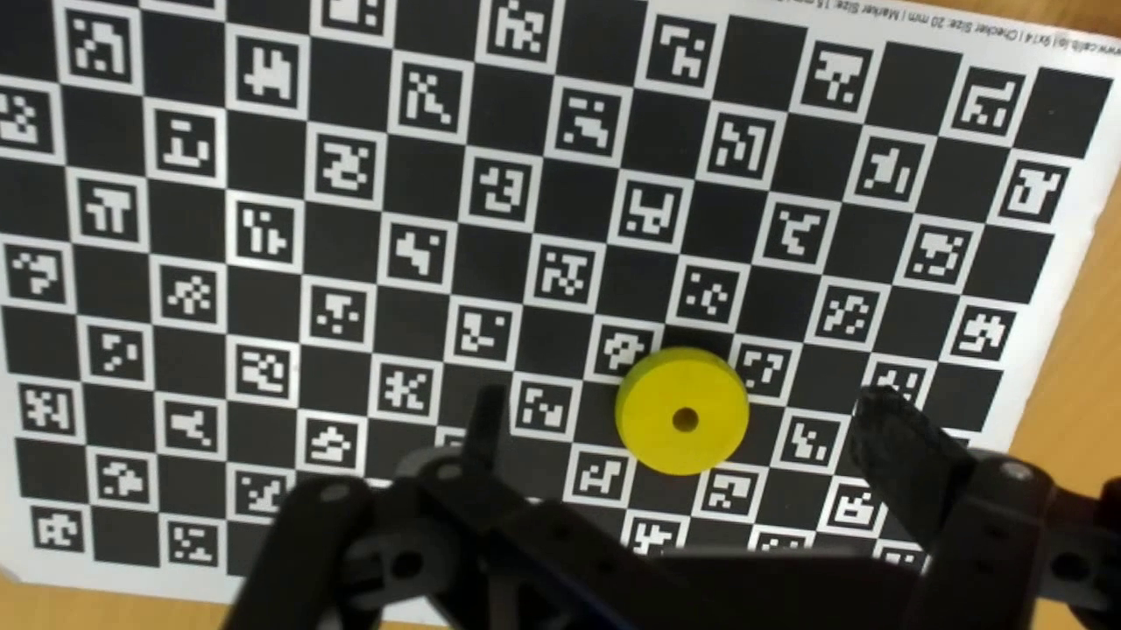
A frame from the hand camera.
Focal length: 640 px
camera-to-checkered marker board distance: 167 millimeters
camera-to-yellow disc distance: 174 millimeters
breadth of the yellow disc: 36 millimeters
